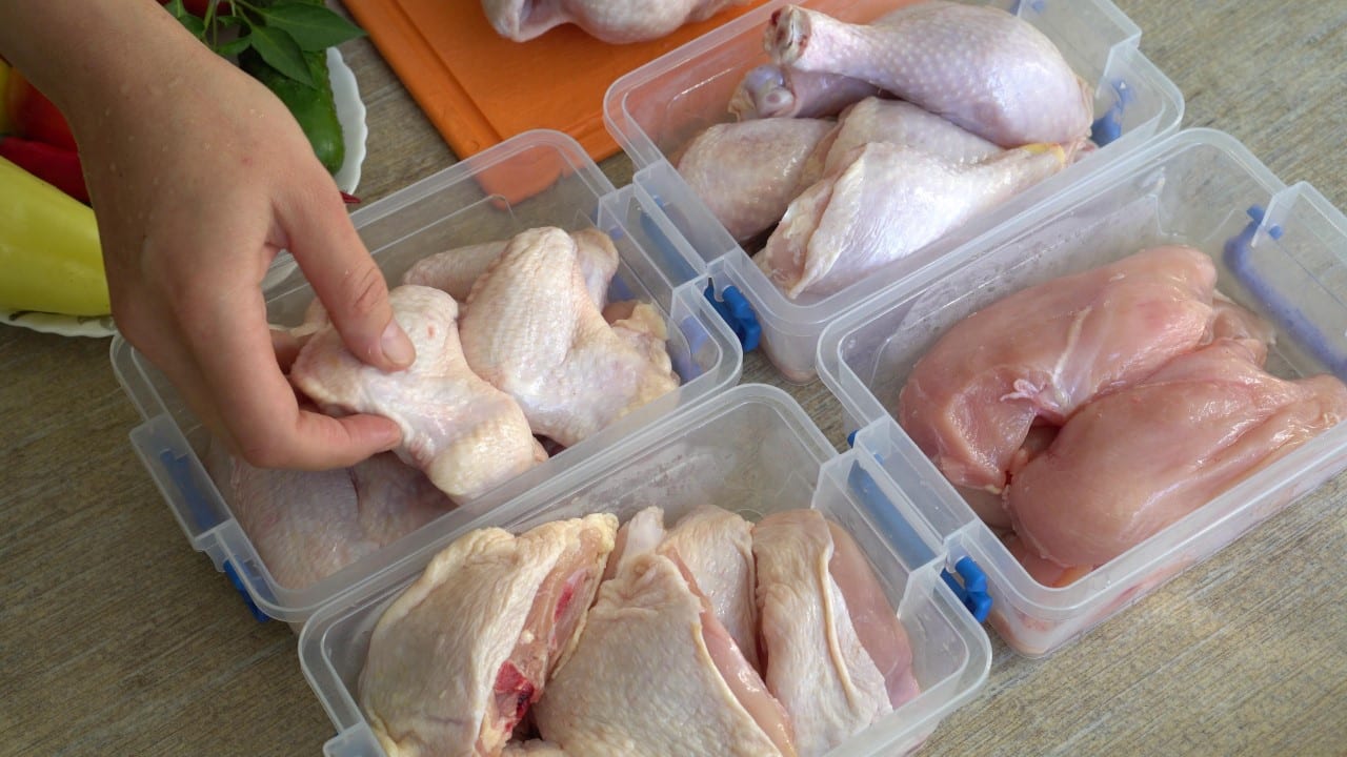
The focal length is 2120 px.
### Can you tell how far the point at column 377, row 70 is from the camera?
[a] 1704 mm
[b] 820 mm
[b]

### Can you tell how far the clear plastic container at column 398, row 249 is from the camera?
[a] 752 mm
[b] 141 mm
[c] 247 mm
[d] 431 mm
[a]

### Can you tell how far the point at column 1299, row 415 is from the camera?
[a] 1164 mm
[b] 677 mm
[b]

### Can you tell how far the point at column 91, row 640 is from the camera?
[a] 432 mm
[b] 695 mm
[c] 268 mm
[b]

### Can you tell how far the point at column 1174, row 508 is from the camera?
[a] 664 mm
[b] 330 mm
[a]

